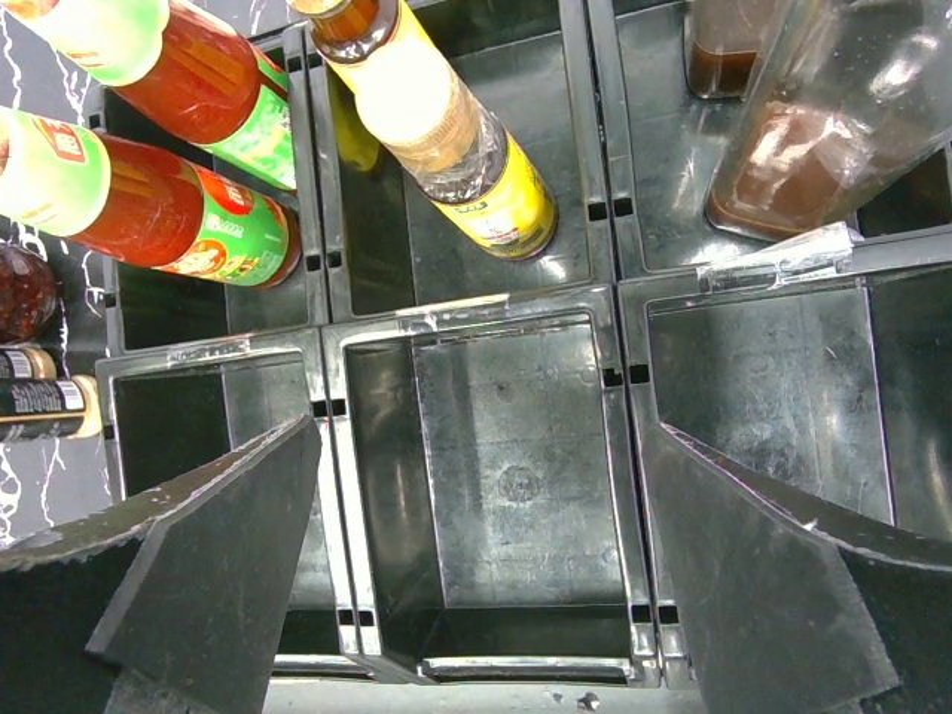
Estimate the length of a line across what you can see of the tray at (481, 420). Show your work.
Physical span ≈ 11.8 cm
Edges: (346, 520), (632, 485)
Span in the image = sqrt((632 - 346)^2 + (520 - 485)^2) = 288 px
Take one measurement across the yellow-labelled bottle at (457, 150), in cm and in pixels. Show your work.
Physical span ≈ 3.3 cm
Edges: (419, 185), (495, 118)
Span in the image = sqrt((495 - 419)^2 + (185 - 118)^2) = 101 px
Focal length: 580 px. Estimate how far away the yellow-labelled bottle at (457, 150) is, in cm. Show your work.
Depth = focal length * physical span / span in the image = 580 * 3.3 / 101 = 19.0 cm
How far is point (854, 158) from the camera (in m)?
0.181
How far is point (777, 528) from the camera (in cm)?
8.0
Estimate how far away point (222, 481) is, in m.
0.102
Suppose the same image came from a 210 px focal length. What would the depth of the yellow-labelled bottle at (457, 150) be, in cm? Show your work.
Depth = focal length * physical span / span in the image = 210 * 3.3 / 101 = 6.9 cm
